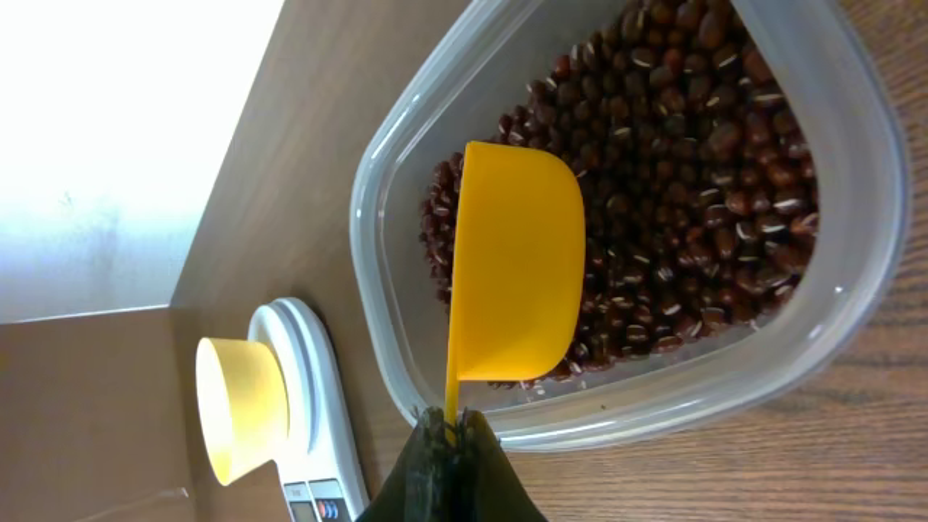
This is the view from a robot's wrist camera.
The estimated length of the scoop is 5 centimeters.
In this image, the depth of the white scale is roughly 38 centimeters.
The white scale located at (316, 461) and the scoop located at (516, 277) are 34 centimeters apart.
